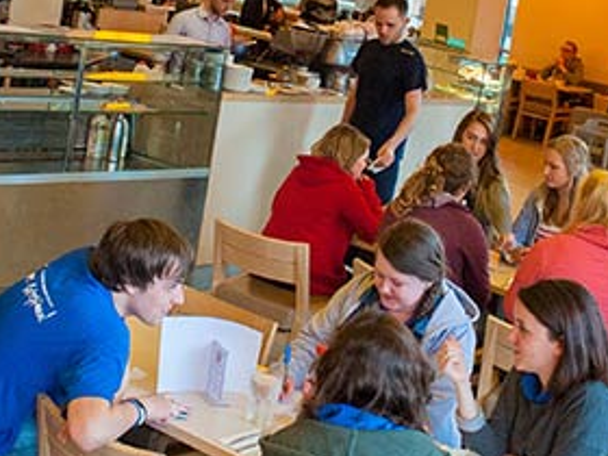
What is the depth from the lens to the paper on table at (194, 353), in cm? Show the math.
Edge pixels: (158, 355), (260, 355)
Actual size across the line of sight ≈ 26.2 cm
Size in the image = 260 − 158 = 102 px
Focal length ≈ 1430 px
Distance = focal length × actual size ÷ size in the image = 1430 × 26.2 ÷ 102 = 367.3 cm
